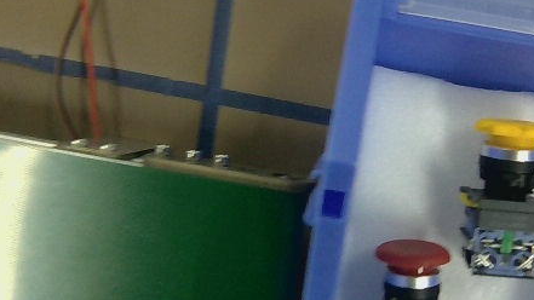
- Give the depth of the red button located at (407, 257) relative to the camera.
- 27.9 centimetres
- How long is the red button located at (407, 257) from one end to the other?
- 3.7 centimetres
